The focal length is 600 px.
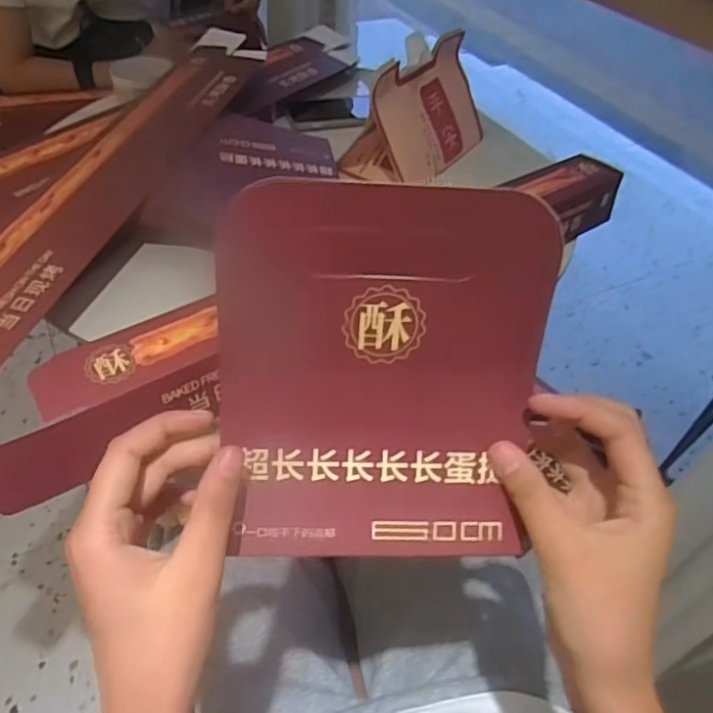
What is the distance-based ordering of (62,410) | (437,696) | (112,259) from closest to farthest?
(62,410), (437,696), (112,259)

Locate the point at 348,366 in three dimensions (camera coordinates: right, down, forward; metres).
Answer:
(-0.004, 0.005, 0.271)

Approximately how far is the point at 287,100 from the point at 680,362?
1282 mm

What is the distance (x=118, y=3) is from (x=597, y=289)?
4.768ft

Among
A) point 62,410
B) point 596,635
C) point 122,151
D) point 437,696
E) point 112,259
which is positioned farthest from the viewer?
point 122,151

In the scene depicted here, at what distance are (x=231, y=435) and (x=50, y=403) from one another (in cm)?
20.0

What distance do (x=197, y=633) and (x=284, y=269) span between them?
5.92 inches

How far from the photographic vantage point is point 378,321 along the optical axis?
263mm

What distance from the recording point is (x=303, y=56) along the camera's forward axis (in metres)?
0.914

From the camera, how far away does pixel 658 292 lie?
1837 mm

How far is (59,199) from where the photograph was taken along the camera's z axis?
1.971 ft

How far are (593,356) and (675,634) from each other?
0.912 m

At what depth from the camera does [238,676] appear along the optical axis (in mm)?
491

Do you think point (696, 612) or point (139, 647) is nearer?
point (139, 647)

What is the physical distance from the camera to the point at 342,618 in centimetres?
61.6

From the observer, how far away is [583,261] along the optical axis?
1.921 metres

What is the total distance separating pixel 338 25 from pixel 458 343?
1394mm

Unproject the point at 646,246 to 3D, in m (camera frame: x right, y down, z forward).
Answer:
(0.977, -0.371, 2.003)

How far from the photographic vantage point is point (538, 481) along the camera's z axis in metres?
0.273

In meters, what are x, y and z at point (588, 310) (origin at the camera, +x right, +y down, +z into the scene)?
(0.679, -0.133, 1.744)

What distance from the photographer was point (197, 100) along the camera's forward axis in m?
0.725

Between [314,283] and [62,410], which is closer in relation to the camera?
[314,283]

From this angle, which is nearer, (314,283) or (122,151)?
(314,283)
